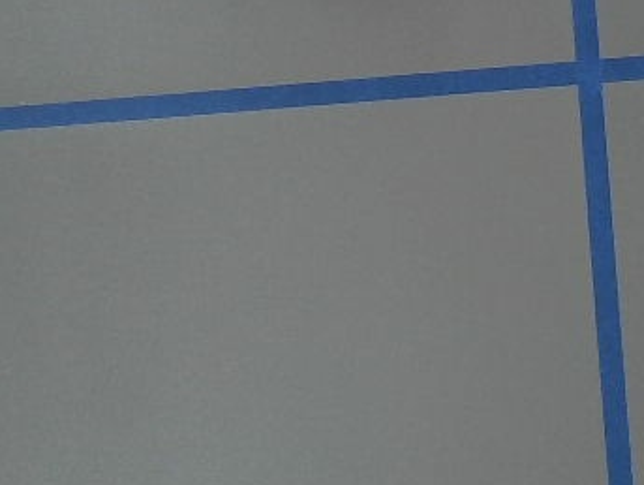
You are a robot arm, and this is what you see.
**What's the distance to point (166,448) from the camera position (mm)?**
387 mm

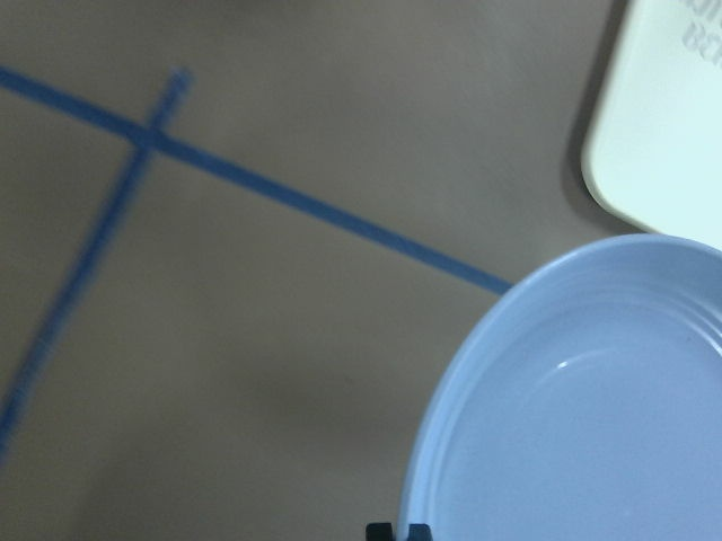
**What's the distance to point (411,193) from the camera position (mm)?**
287 mm

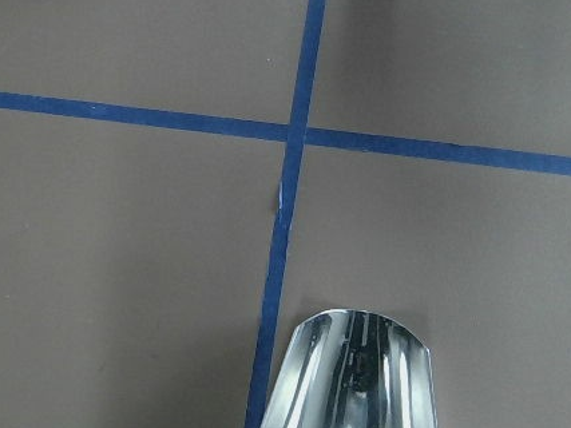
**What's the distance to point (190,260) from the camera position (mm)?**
356 mm

